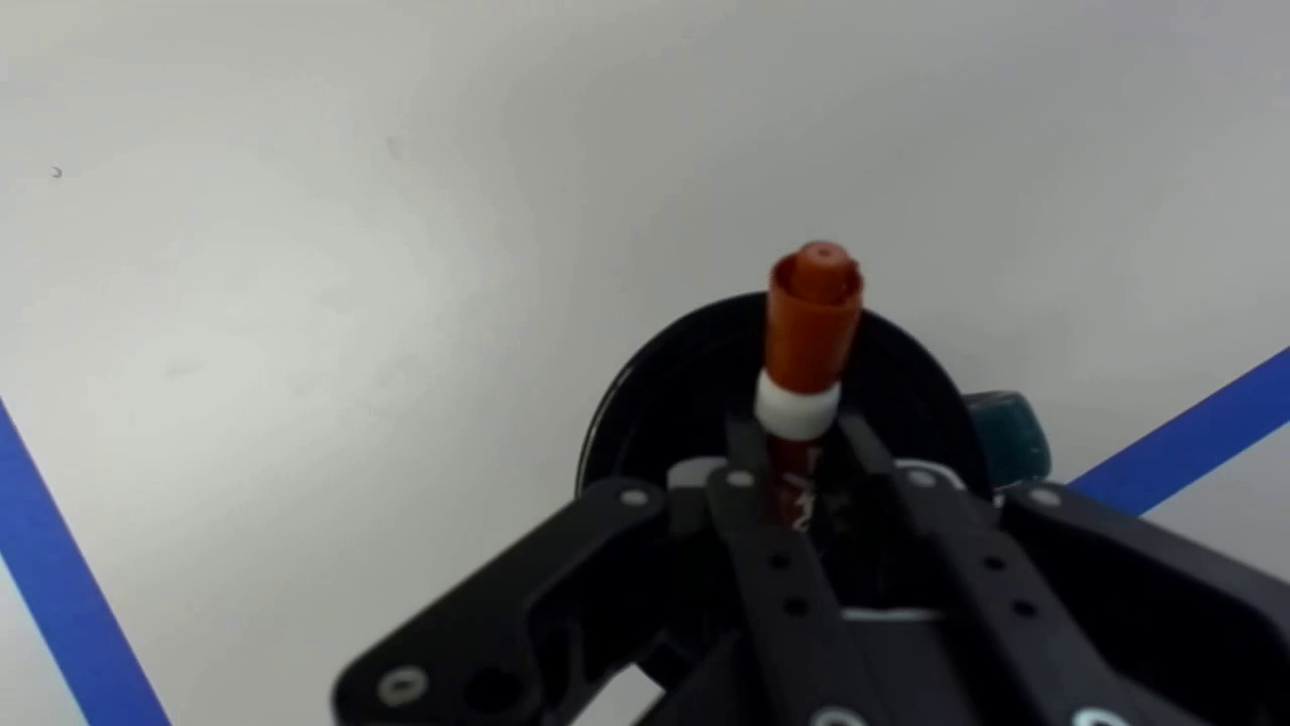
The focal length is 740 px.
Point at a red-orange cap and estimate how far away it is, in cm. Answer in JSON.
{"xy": [817, 283], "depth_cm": 13.2}
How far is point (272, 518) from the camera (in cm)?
26.4
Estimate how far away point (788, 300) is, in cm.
13.5
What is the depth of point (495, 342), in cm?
27.2
